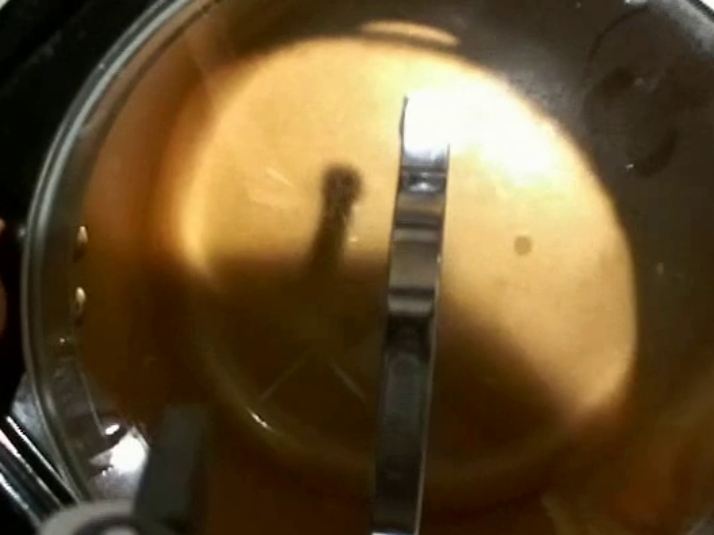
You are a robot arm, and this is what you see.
Question: If I'm looking through this camera, how far away is the surface at [68, 367]? Report lengths in metres. Number only.
Answer: 0.314

Question: What distance is the surface at [155, 211] from the camera at? Report lengths in metres. Number only.
Answer: 0.386

Question: The surface at [79, 270] is how far from the camera? Report lengths in metres. Number only.
Answer: 0.323

Question: What is the distance between the camera and the surface at [190, 228]? Report lengths in metres. Number only.
Answer: 0.395

